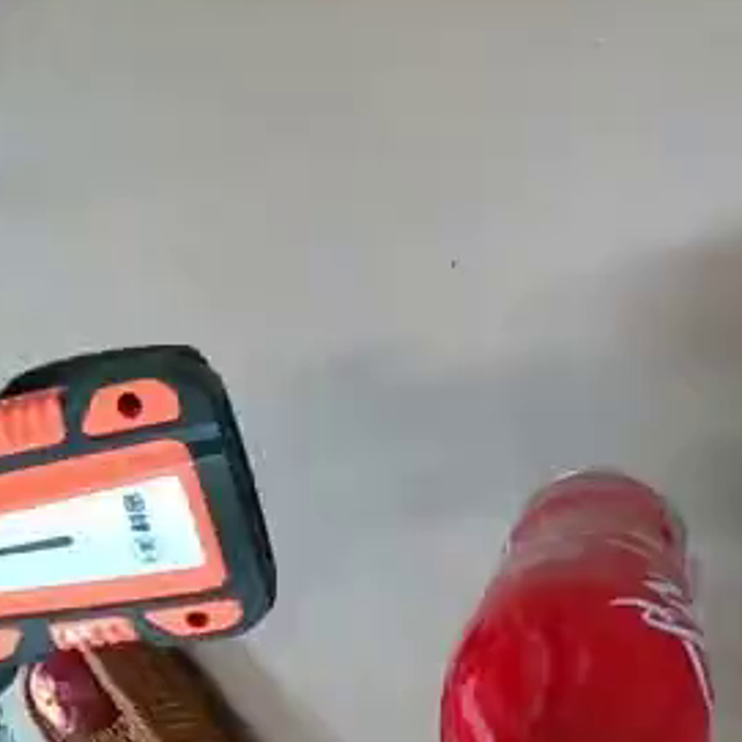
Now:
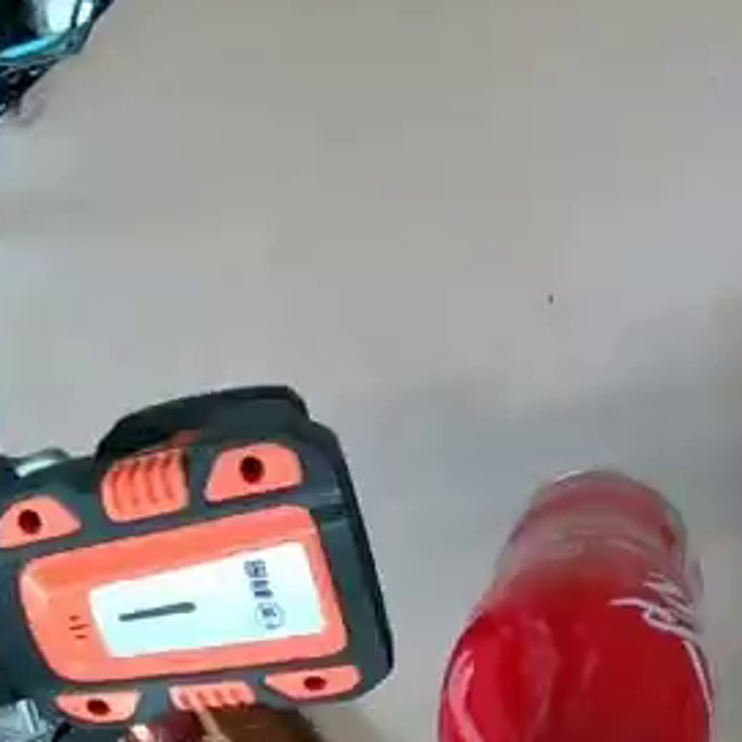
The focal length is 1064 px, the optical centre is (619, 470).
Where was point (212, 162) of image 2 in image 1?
[116, 131]
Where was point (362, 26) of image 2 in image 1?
out of view
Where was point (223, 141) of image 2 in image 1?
[127, 109]
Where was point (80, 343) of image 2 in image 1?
out of view
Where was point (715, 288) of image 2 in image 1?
[611, 249]
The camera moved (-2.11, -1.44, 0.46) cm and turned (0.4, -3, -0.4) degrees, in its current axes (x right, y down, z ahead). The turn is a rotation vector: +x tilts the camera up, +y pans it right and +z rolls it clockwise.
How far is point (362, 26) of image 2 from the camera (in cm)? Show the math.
Match in image 1: out of view, so can't triangulate
Depth by eye ≈ 58.6 cm
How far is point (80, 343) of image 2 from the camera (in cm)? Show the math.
Match in image 1: out of view, so can't triangulate
Depth by eye ≈ 97.6 cm
